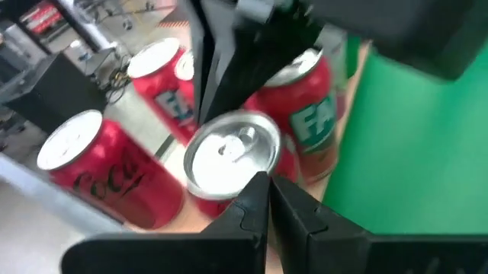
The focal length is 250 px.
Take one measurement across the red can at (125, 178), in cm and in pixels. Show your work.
True size: about 13.2 cm
Edges: (53, 132), (178, 211)
Size in pixels = sqrt((178 - 53)^2 + (211 - 132)^2) = 148 px
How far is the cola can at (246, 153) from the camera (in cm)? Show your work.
True size: about 5.1 cm
Edges: (189, 178), (284, 137)
Size in pixels = sqrt((284 - 189)^2 + (178 - 137)^2) = 103 px
Depth = focal length * true size / size in pixels = 250 * 5.1 / 103 = 12.4 cm
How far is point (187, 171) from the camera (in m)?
0.123
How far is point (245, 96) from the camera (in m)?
0.142
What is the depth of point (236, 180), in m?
0.115
